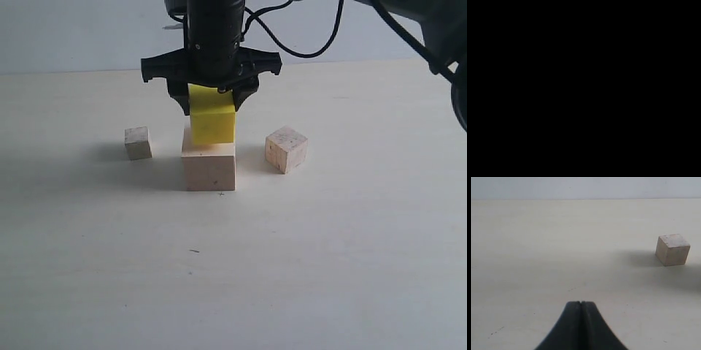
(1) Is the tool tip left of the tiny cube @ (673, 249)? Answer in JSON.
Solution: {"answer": true}
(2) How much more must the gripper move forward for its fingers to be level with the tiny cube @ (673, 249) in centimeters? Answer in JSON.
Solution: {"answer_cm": 29}
